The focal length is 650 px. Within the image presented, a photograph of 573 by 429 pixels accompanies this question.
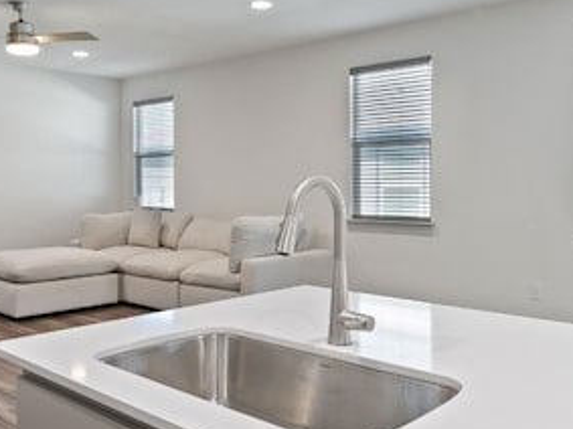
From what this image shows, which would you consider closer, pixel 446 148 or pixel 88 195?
pixel 446 148

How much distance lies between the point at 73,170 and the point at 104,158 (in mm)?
443

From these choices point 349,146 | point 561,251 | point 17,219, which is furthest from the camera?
point 17,219

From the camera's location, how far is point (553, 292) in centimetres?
446

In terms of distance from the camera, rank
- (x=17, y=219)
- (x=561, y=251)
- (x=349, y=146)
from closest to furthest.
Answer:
(x=561, y=251) → (x=349, y=146) → (x=17, y=219)

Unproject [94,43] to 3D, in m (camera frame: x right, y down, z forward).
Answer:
(-1.78, -1.59, 5.99)

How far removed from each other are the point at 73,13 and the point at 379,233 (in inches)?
118

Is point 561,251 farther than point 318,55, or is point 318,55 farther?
point 318,55

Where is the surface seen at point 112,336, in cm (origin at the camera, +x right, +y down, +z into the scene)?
(-44, 31, 165)

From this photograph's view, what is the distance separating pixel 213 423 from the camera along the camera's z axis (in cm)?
108

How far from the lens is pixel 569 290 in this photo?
439 centimetres

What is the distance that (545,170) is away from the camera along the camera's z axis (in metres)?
4.47

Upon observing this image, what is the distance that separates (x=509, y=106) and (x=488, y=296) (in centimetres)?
140

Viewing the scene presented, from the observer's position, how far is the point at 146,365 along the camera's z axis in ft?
5.35

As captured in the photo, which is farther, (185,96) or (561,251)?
(185,96)

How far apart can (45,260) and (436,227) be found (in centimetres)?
344

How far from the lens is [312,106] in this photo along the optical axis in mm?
5968

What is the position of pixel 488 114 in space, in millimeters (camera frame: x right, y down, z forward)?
(1497, -744, 4739)

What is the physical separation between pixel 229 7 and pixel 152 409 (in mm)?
4034

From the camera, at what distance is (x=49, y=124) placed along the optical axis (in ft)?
24.4

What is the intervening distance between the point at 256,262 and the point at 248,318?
337 cm

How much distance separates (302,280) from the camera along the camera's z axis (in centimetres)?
563

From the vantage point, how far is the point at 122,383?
1.28 metres
